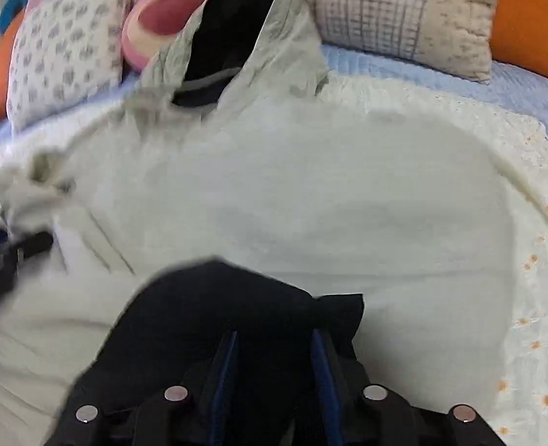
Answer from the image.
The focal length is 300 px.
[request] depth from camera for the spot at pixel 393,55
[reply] 460 millimeters
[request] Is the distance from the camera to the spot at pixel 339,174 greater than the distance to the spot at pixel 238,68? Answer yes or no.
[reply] no
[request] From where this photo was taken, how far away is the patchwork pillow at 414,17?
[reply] 365 millimeters
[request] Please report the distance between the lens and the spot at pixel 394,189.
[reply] 167 millimeters
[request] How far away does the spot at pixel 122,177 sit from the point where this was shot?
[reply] 228 millimeters
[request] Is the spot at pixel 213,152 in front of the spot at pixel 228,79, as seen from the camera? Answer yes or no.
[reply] yes
